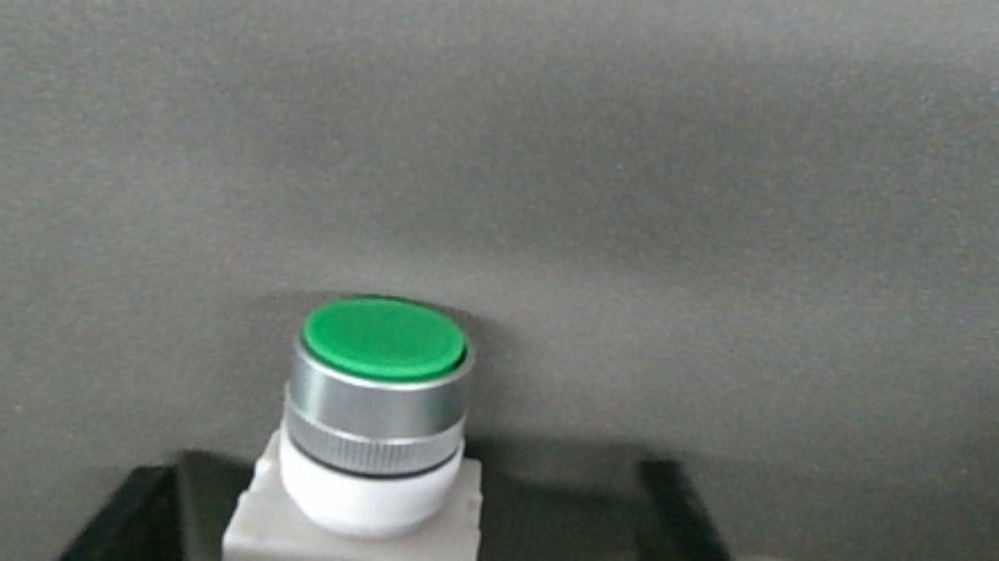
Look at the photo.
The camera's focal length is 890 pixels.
<question>does the green-capped white-grey button at (x=377, y=427) fall within 8 cm of gripper tips
a: No
b: Yes</question>
<answer>b</answer>
